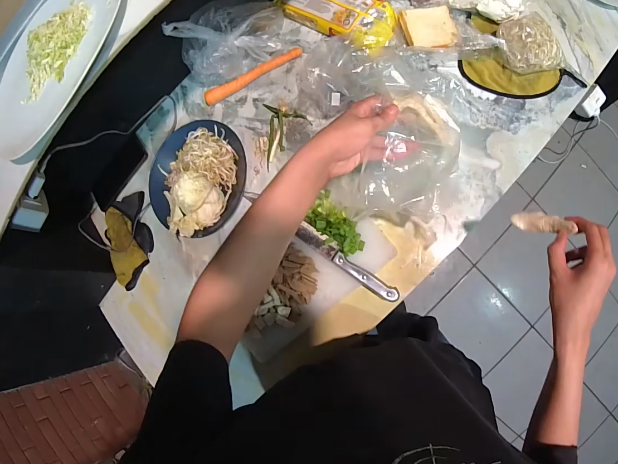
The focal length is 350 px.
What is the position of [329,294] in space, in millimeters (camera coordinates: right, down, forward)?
(30, 98, 532)

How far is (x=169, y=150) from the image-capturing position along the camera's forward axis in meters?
0.569

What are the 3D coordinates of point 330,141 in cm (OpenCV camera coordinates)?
(2.2, -9.6, 35.5)

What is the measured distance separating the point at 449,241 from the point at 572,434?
0.349 m

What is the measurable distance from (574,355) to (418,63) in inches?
20.23

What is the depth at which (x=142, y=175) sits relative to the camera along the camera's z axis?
2.082 ft

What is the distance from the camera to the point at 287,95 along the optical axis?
573 millimetres

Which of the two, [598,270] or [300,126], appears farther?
[300,126]

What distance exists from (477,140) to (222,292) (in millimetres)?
452

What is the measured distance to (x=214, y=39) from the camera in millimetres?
507

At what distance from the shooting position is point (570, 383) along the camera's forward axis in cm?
27.3

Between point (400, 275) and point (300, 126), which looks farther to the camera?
point (300, 126)

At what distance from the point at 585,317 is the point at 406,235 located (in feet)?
0.985

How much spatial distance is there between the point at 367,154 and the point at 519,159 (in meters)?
0.289

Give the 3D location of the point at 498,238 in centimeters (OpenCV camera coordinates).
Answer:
(77.7, 3.9, 126.9)

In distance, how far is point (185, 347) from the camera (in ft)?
1.047

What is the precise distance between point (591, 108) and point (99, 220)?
115.2 centimetres

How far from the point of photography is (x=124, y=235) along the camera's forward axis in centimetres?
59.1

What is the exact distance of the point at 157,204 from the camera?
1.856 ft

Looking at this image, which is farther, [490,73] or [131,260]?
[131,260]

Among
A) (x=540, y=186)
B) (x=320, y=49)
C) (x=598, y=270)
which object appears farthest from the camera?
(x=540, y=186)

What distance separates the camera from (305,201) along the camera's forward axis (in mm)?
367

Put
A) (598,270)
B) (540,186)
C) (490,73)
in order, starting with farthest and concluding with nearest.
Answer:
(540,186) > (490,73) > (598,270)
